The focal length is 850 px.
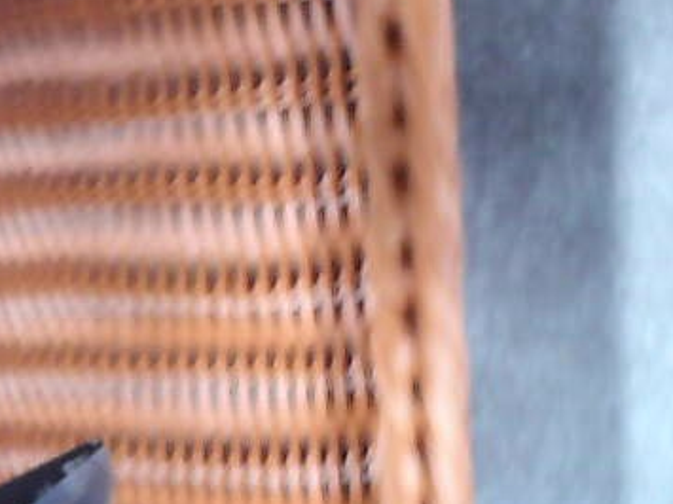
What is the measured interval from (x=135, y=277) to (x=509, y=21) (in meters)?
0.11

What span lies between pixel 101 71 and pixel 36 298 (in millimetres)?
60

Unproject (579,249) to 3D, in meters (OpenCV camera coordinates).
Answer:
(0.055, -0.001, 0.188)

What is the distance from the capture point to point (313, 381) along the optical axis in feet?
0.66

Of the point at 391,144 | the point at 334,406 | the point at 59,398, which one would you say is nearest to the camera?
the point at 391,144

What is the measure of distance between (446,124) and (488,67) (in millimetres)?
24

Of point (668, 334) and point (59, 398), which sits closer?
point (668, 334)

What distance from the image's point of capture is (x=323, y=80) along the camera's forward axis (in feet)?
0.62

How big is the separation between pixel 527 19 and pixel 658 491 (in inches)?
4.39

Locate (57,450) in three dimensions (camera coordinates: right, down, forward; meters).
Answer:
(-0.072, 0.052, 0.228)

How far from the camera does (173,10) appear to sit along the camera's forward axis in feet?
0.66

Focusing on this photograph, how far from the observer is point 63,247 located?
0.22 m

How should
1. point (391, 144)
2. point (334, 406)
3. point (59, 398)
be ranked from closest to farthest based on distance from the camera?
1. point (391, 144)
2. point (334, 406)
3. point (59, 398)

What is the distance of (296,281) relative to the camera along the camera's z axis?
0.20 meters

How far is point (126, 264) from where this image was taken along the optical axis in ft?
0.70

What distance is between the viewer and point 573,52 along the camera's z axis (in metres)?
0.18

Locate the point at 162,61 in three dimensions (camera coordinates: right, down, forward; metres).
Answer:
(-0.039, -0.043, 0.204)

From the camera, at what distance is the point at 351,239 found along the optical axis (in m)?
0.19

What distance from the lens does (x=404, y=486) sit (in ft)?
0.63

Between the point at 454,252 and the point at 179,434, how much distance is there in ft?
0.28

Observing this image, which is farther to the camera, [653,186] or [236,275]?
[236,275]

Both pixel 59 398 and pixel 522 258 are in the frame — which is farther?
pixel 59 398

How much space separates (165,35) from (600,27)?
0.10 metres
